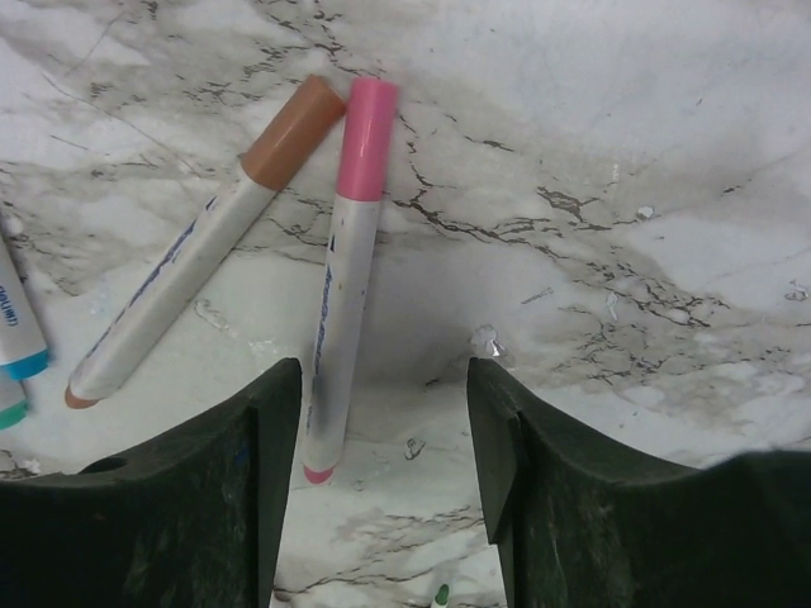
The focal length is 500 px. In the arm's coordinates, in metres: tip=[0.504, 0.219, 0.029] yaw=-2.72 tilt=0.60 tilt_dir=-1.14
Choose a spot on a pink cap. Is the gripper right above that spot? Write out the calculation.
Pink cap: at (373, 98)
Spot straight below the gripper: (385, 356)
Error right in the picture ≈ -0.001 m
Error up in the picture ≈ 0.075 m
Picture right, in the arm's axes = (cos(yaw), sin(yaw)) = (cos(-2.72), sin(-2.72)) = (-0.912, -0.409)
Picture up, in the arm's axes = (-sin(yaw), cos(yaw)) = (0.409, -0.912)
Move = error right · picture right + error up · picture up = -0.001 · (-0.912, -0.409) + 0.075 · (0.409, -0.912) = (0.032, -0.068) m
Target = tip + move = (0.504, 0.219) + (0.032, -0.068) = (0.536, 0.151) m
Length of the move = √(0.032² + (-0.068)²) = 0.075 m
Lined up (within 0.02 m)? 0.075 ≥ 0.02, so no
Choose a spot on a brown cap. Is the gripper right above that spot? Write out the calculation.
Brown cap: at (302, 123)
Spot straight below the gripper: (385, 356)
Error right in the picture ≈ -0.019 m
Error up in the picture ≈ 0.069 m
Picture right, in the arm's axes = (cos(yaw), sin(yaw)) = (cos(-2.72), sin(-2.72)) = (-0.912, -0.409)
Picture up, in the arm's axes = (-sin(yaw), cos(yaw)) = (0.409, -0.912)
Move = error right · picture right + error up · picture up = -0.019 · (-0.912, -0.409) + 0.069 · (0.409, -0.912) = (0.046, -0.055) m
Target = tip + move = (0.504, 0.219) + (0.046, -0.055) = (0.550, 0.164) m
Length of the move = √(0.046² + (-0.055)²) = 0.072 m
Lined up (within 0.02 m)? 0.072 ≥ 0.02, so no
